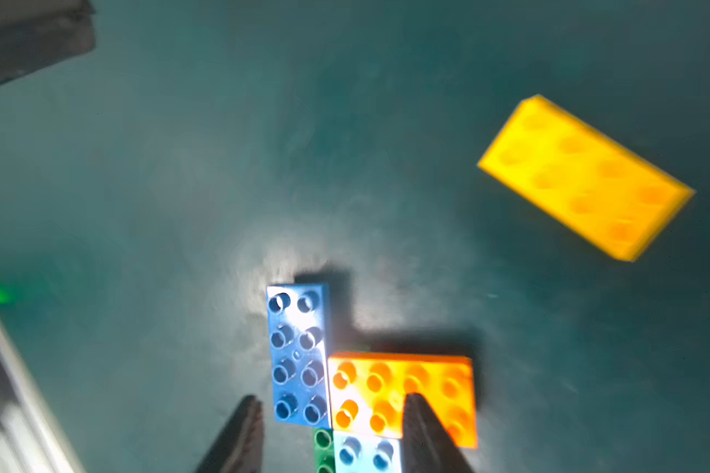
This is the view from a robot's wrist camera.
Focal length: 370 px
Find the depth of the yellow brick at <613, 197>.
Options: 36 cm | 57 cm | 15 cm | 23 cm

15 cm

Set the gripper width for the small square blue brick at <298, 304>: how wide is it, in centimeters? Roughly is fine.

3 cm

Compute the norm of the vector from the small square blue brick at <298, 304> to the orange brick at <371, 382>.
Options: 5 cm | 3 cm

5 cm

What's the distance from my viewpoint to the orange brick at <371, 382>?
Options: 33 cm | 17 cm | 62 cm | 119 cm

17 cm

